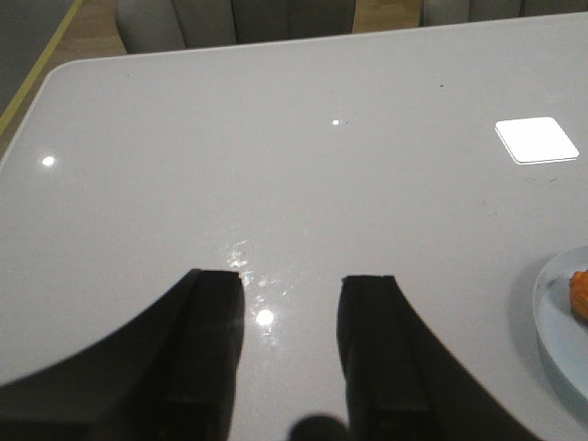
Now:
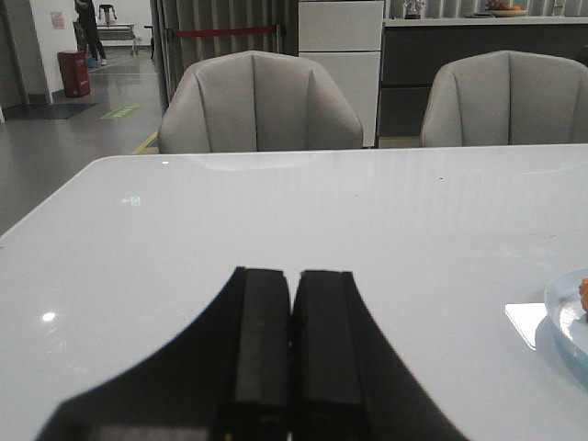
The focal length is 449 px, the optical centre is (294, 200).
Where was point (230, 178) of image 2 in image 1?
[207, 99]
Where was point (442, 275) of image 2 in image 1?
[434, 248]
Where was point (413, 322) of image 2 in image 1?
hidden
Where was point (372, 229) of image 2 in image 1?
[364, 180]
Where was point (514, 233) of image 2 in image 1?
[512, 179]
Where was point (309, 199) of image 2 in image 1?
[296, 133]
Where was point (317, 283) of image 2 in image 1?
on the gripper
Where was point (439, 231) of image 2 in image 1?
[434, 180]
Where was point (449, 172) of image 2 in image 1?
[451, 75]
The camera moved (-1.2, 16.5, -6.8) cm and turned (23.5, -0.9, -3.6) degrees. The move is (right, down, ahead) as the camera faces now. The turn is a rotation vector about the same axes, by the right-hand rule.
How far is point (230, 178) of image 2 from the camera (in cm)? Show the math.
Same point in image 1: (207, 99)
Lens distortion: small
Corrected for the turn = (207, 99) rotated by (-23.5, 0.9, 3.6) degrees = (216, 281)
Parallax in y = 281 - 178 = 103 px
Pixels from centre = 281 - 200 = 81 px
Depth = (focal length * move down - pixels from centre * move ahead) / parallax = (449 * 16.5 - 81 * (-6.8)) / 103 = (7408.5 - (-550.8)) / 103 = 7959.3 / 103 = 77.3 cm
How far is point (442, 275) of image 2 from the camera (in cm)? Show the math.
Same point in image 1: (434, 248)
Lens distortion: small
Corrected for the turn = (434, 248) rotated by (-23.5, 0.9, 3.6) degrees = (453, 467)
Parallax in y = 467 - 275 = 192 px
Pixels from centre = 467 - 200 = 267 px
Depth = (focal length * move down - pixels from centre * move ahead) / parallax = (449 * 16.5 - 267 * (-6.8)) / 192 = (7408.5 - (-1815.6)) / 192 = 9224.1 / 192 = 48.0 cm
